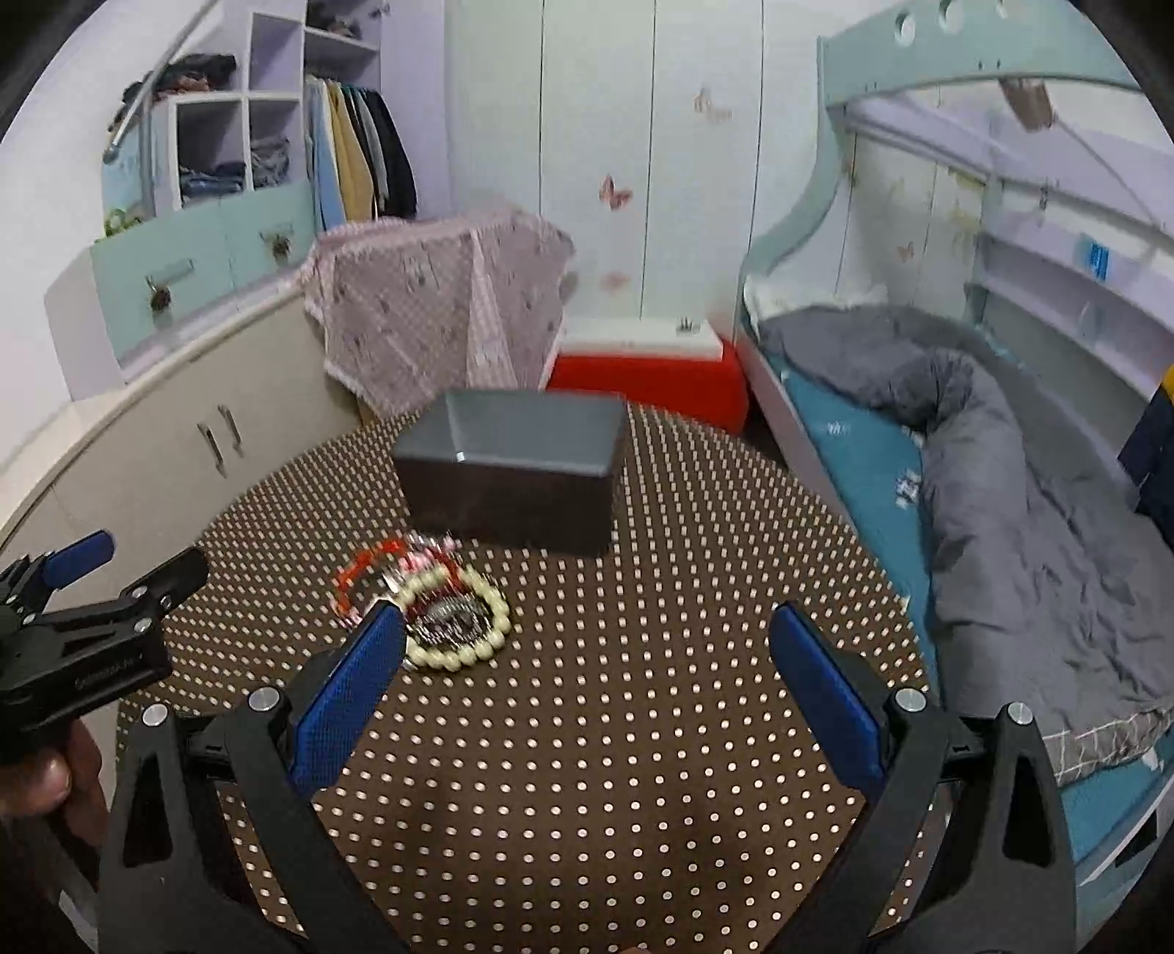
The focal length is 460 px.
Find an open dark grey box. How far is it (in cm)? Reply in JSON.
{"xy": [513, 469], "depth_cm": 25.8}
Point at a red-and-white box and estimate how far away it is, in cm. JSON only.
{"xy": [645, 368], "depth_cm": 144.5}
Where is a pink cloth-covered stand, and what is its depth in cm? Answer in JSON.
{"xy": [440, 316], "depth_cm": 98.8}
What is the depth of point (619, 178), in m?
1.36
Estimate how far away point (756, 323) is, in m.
1.40
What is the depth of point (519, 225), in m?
1.15
